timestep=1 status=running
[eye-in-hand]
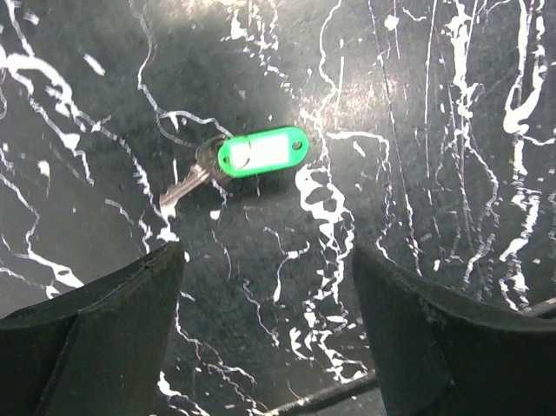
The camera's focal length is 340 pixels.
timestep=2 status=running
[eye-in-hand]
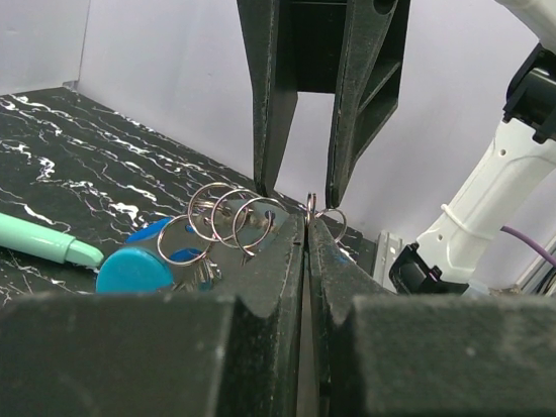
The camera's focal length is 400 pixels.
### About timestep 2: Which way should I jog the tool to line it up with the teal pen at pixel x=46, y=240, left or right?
Left

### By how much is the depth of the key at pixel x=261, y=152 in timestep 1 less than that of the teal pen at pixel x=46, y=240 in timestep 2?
24.9 cm

